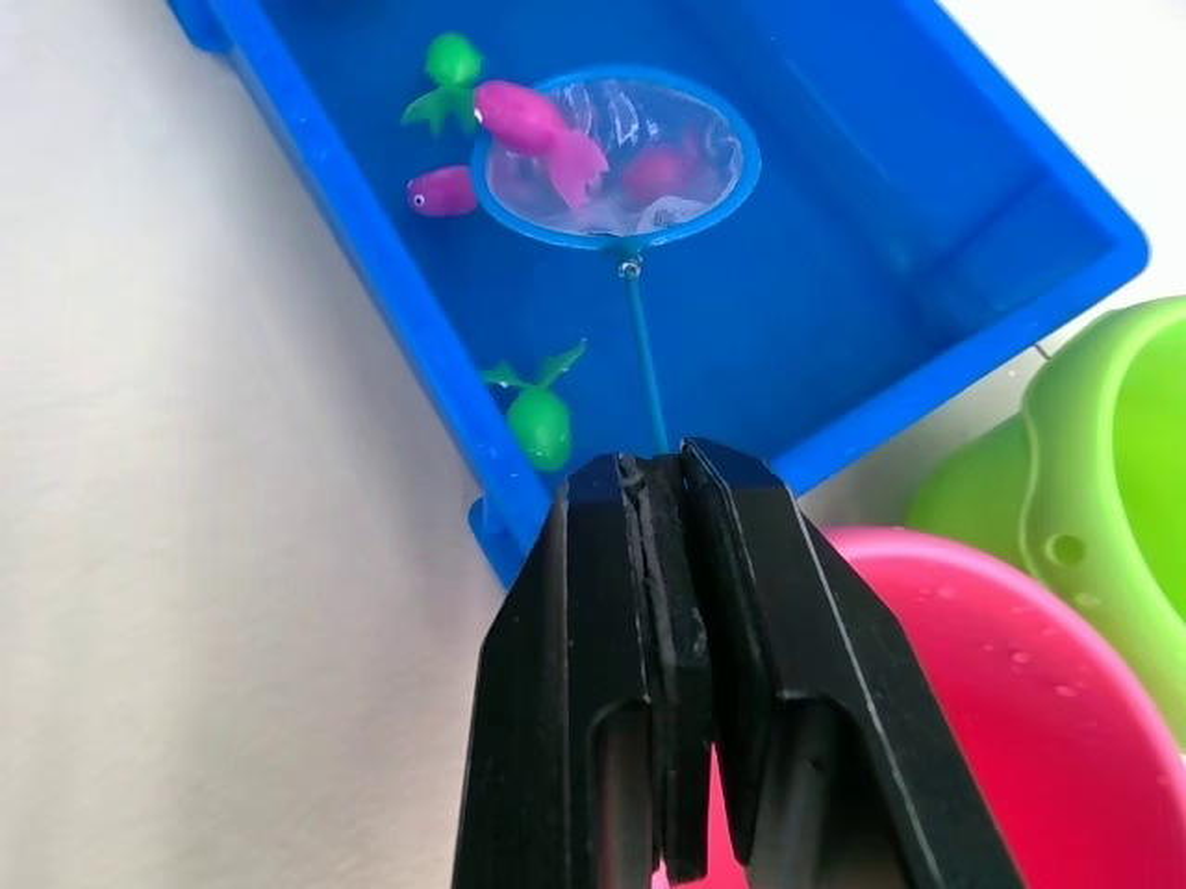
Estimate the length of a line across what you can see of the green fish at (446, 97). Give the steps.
True size ≈ 3.4 cm
Edge pixels: (434, 134), (467, 39)
Apparent size = sqrt((467 - 434)^2 + (134 - 39)^2) = 101 px
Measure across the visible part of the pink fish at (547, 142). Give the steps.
True size ≈ 4.2 cm
Edge pixels: (484, 84), (595, 186)
Apparent size = sqrt((595 - 484)^2 + (186 - 84)^2) = 151 px
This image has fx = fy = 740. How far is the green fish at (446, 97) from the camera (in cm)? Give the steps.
Depth = focal length * true size / apparent size = 740 * 3.4 / 101 = 24.9 cm
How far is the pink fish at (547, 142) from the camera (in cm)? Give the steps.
Depth = focal length * true size / apparent size = 740 * 4.2 / 151 = 20.6 cm
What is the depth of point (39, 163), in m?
0.228
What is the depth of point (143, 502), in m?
0.201
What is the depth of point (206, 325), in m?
0.221
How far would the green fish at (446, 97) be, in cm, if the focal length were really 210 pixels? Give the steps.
Depth = focal length * true size / apparent size = 210 * 3.4 / 101 = 7.1 cm
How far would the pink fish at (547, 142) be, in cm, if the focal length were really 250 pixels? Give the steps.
Depth = focal length * true size / apparent size = 250 * 4.2 / 151 = 7.0 cm
